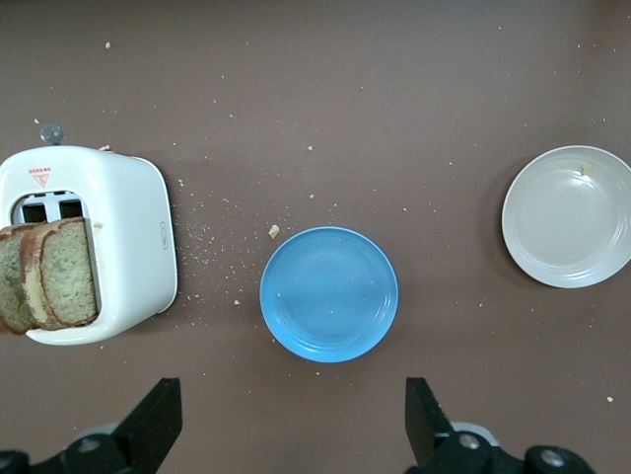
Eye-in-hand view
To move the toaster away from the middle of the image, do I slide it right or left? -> left
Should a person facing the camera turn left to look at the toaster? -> no
